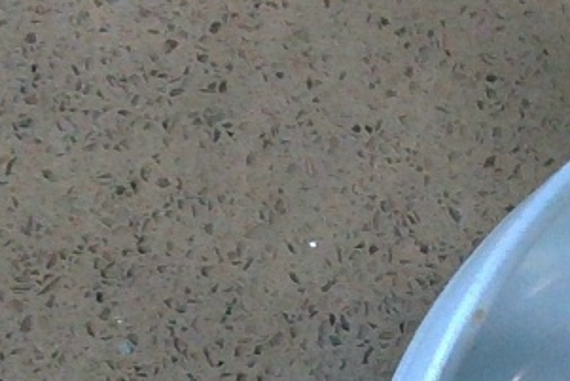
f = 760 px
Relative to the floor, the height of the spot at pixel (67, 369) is 0.000m.
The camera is 0.157m above the floor.
